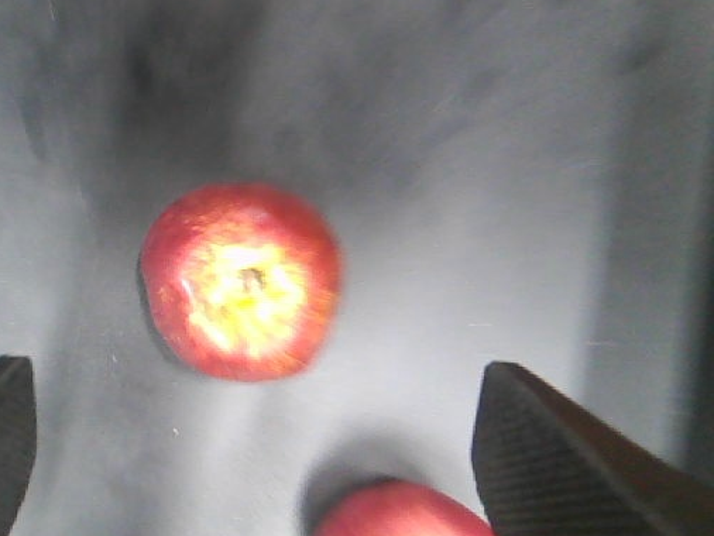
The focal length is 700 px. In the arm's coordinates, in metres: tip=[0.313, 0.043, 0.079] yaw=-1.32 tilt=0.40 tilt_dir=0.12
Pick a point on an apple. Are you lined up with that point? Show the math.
Apple: pixel (241, 281)
Where the gripper would land: (242, 337)
Offset right in the image ≈ -0.001 m
Offset up in the image ≈ 0.018 m
Image right, in the arm's axes = (cos(yaw), sin(yaw)) = (cos(-1.32), sin(-1.32)) = (0.248, -0.969)
Image up, in the arm's axes = (-sin(yaw), cos(yaw)) = (0.969, 0.248)
Move = offset right * image right + offset up * image up = -0.001 * (0.248, -0.969) + 0.018 * (0.969, 0.248) = (0.017, 0.005) m
Target = tip + move = (0.313, 0.043) + (0.017, 0.005) = (0.330, 0.048) m
Distance to move = sqrt(0.017^2 + 0.005^2) = 0.018 m
Lined up (within 0.02 m)? 0.018 < 0.02, so yes
